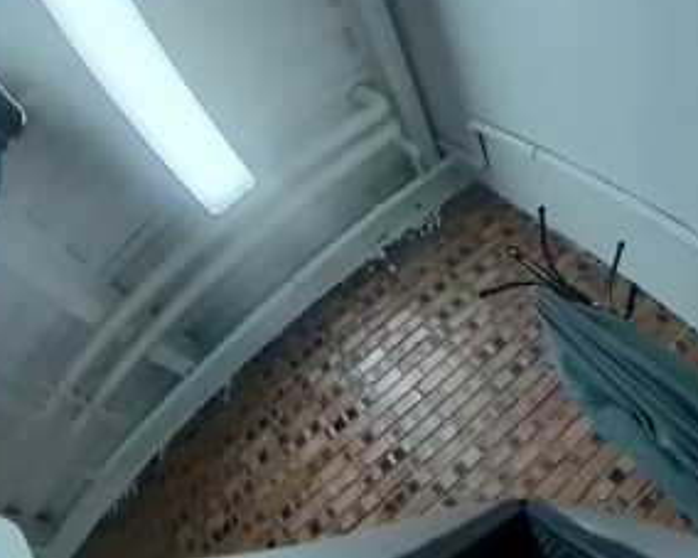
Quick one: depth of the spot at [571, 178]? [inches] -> Depth: 44.0 in.
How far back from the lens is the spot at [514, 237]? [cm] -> Close to 149.2 cm.
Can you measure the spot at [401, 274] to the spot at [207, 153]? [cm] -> Around 87.8 cm, point to point.
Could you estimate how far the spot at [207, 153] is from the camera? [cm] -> Estimated at 129.3 cm.
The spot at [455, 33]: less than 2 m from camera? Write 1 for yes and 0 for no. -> 1
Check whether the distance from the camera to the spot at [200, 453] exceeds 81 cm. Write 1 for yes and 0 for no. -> 1
